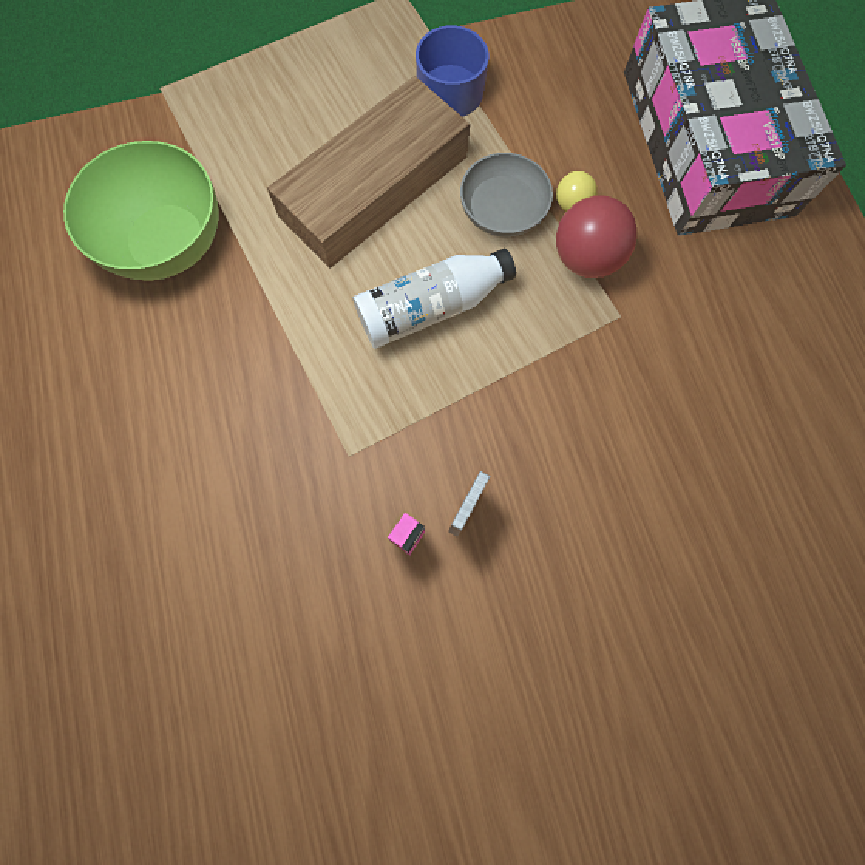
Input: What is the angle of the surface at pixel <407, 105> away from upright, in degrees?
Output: About 90 degrees.
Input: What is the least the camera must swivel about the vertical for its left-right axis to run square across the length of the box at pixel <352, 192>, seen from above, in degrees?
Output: About 45 degrees.
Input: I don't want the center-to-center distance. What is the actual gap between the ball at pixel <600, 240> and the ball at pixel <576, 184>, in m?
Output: About 0.010 metres.
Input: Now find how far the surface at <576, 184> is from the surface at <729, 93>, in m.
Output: About 0.161 metres.
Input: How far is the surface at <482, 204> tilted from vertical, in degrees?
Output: About 90 degrees.
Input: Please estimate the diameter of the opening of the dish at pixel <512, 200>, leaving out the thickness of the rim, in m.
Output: About 0.088 metres.
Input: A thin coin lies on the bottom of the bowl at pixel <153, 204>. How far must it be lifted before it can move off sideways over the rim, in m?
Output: About 0.055 metres.
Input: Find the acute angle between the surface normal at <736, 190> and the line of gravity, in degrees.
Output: About 89 degrees.
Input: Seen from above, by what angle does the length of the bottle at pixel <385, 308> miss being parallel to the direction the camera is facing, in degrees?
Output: About 64 degrees.
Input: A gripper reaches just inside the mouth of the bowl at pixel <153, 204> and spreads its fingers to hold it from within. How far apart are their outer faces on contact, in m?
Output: About 0.131 metres.
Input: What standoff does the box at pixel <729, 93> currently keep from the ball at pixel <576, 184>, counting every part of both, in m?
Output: About 0.078 metres.
